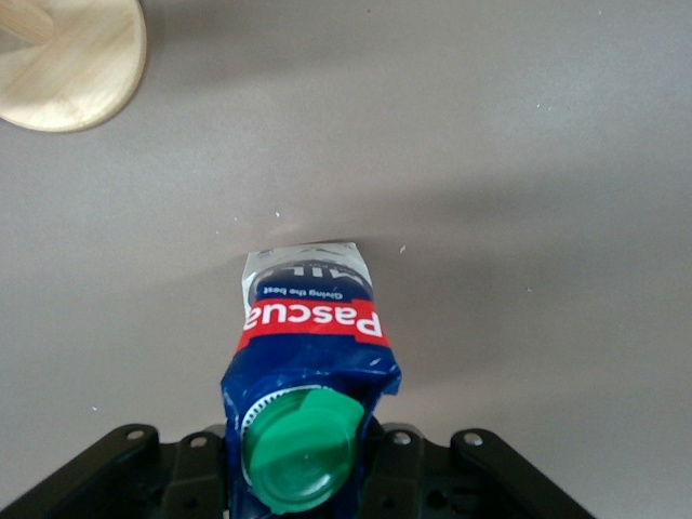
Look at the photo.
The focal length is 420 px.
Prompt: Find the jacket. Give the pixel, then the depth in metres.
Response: I can't spot any jacket.

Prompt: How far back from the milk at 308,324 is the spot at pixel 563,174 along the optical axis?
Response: 0.171 m

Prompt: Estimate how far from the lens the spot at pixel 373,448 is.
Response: 0.113 m

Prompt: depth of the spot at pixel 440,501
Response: 0.103 m

